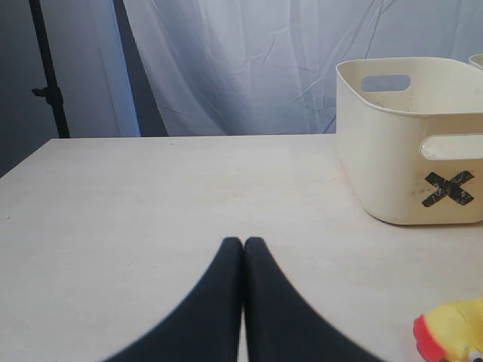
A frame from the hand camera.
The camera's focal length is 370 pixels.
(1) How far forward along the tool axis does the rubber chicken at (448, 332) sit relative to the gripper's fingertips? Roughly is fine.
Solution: Approx. 12 cm
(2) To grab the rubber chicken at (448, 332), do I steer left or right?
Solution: Right
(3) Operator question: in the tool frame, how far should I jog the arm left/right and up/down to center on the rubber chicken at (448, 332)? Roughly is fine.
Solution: 15 cm to the right, then 14 cm down
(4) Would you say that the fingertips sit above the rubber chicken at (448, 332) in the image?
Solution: Yes
